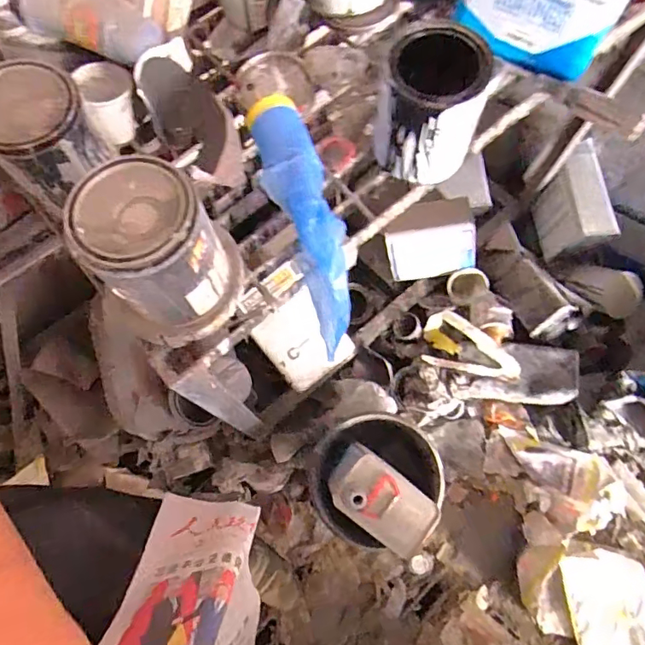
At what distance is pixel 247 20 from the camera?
0.652m

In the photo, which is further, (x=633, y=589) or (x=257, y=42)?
(x=633, y=589)

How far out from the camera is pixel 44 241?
86.3cm

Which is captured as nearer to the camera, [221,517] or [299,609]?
[221,517]

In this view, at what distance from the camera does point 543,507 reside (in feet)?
3.800

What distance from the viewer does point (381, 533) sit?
2.909ft

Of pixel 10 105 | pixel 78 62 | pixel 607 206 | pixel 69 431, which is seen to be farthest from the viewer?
pixel 607 206

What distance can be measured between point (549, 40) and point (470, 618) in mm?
1125

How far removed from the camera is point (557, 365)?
3.625 ft

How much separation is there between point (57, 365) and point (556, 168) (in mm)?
1143

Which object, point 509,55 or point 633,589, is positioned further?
point 633,589

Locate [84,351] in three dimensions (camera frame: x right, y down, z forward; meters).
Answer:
(-0.489, 0.059, 1.031)

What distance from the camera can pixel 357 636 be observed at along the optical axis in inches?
44.50

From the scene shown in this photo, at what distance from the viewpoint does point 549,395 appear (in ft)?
3.669

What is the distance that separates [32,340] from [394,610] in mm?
986

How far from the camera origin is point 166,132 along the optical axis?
624mm

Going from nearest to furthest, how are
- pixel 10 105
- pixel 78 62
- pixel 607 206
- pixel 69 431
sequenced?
pixel 10 105
pixel 78 62
pixel 69 431
pixel 607 206

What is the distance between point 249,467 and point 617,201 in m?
1.131

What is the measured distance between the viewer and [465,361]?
1135 millimetres

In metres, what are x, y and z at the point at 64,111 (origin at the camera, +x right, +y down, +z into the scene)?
(-0.237, -0.194, 0.461)

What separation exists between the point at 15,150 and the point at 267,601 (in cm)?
105.4

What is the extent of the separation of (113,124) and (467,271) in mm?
860

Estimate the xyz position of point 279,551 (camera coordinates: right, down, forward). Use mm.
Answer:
(-100, 531, 1163)
